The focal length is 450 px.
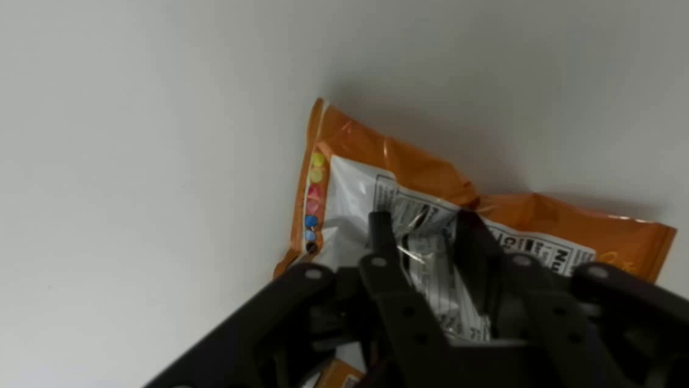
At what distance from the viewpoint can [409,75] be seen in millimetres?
178

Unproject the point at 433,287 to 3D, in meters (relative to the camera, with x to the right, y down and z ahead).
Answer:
(0.033, 0.034, 0.165)

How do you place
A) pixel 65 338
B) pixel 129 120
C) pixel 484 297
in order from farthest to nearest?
pixel 65 338
pixel 129 120
pixel 484 297

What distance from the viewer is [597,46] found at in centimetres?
17.0

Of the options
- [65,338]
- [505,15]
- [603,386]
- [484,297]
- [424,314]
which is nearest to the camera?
[603,386]

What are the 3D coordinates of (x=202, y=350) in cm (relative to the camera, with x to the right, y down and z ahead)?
(-2.9, 3.2, 9.2)

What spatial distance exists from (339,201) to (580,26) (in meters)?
0.112

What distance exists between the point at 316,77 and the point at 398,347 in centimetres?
12.4

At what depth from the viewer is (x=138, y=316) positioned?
211mm

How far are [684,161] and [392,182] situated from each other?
0.115 meters

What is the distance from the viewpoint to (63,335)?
21.7 cm

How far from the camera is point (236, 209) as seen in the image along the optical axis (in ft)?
0.642

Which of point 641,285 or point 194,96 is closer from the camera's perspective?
point 641,285

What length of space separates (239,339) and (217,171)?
11.2 cm

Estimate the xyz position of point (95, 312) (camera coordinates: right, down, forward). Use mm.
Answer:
(-118, 56, 212)

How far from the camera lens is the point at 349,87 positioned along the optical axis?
181 millimetres

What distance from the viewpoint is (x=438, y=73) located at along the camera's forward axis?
17.7 cm

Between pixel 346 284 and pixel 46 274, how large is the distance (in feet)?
0.543

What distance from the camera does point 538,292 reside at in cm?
10.5

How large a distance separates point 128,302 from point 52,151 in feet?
0.248

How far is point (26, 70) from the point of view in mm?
192

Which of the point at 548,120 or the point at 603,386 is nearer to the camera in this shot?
the point at 603,386

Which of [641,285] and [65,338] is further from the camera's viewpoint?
[65,338]
